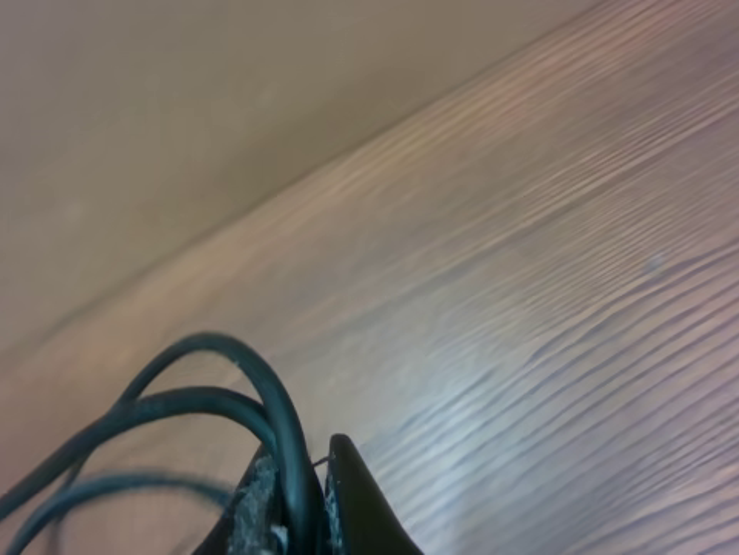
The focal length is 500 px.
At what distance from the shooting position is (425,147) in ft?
1.585

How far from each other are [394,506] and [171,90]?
0.349m

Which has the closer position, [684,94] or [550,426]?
[550,426]

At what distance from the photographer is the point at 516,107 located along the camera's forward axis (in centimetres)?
47.9

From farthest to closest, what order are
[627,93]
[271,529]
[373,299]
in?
1. [627,93]
2. [373,299]
3. [271,529]

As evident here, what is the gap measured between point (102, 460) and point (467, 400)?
318 millimetres

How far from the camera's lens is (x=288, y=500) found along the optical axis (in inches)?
2.65

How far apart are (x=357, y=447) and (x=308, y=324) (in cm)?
11.2

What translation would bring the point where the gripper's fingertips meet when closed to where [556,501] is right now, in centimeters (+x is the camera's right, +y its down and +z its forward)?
(13.1, 11.2, 24.4)

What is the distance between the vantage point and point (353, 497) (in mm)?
68

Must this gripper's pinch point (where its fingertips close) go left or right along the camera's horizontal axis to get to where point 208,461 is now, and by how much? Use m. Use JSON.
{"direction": "left", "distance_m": 0.123}

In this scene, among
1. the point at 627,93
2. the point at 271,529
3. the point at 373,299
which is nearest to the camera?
the point at 271,529

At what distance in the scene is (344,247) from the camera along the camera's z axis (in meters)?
0.457

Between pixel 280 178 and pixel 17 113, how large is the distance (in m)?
0.230

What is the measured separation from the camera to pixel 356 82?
0.449m

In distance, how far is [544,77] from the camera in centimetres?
48.6

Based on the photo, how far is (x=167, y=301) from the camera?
47.6cm

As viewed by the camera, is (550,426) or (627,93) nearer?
(550,426)

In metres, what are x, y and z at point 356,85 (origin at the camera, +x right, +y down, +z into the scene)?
(-0.013, -0.173, 0.451)

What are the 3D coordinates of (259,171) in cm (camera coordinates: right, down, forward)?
(-10.7, -10.2, 47.3)

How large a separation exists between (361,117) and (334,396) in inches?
10.40

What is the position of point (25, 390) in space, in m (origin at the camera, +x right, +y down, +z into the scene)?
(-0.346, 0.114, 0.469)

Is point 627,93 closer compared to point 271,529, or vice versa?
point 271,529

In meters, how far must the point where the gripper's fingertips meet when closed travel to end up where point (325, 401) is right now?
0.313

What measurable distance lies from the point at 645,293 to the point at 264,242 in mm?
321

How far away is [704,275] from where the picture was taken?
1.242 ft

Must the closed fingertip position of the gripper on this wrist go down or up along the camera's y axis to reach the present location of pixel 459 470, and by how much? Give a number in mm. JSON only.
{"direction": "down", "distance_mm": 101}
